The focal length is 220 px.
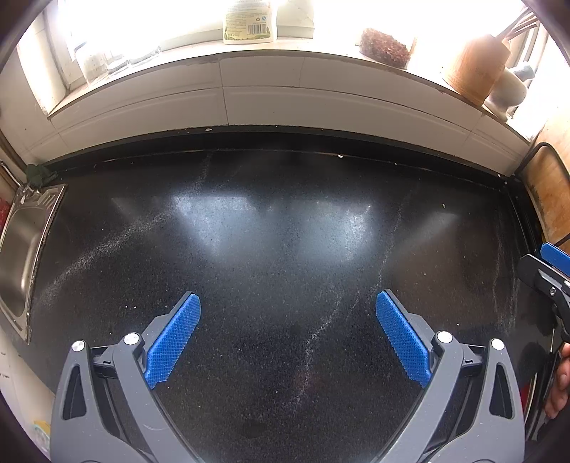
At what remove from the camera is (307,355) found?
217mm

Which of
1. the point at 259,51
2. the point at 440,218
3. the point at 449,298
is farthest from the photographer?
the point at 440,218

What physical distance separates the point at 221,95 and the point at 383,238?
0.32m

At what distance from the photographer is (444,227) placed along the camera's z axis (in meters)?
0.30

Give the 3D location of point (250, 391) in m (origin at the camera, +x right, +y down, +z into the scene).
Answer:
(-0.038, 0.180, 0.195)

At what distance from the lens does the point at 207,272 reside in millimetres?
257

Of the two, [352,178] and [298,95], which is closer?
[298,95]

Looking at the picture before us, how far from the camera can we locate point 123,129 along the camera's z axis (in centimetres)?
30.3

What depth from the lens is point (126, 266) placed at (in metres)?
0.25

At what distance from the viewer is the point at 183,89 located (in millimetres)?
256

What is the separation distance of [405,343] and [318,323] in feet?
0.56

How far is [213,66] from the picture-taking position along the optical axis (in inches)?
8.95

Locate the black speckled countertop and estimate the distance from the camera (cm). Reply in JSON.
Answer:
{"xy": [285, 249], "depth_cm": 27.6}

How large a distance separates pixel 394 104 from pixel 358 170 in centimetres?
13.0

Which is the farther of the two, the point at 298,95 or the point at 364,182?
the point at 364,182

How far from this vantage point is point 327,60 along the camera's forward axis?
221 mm

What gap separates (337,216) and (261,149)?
175mm

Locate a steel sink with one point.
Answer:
[21, 249]

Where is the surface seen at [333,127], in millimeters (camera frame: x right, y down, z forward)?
(80, -171, 327)
